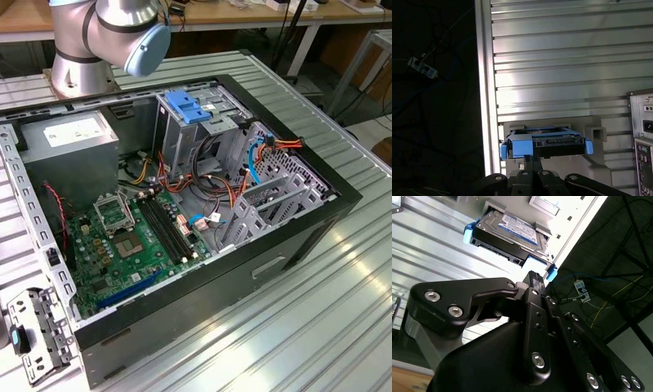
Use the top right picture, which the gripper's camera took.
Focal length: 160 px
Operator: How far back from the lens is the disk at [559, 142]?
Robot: 21.2cm
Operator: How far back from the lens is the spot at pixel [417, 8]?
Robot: 123.3cm
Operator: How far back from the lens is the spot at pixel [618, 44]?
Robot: 36.9cm
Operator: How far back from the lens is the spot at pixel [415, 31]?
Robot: 122.2cm
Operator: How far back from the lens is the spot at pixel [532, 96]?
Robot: 36.8cm
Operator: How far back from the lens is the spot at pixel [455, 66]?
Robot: 121.9cm
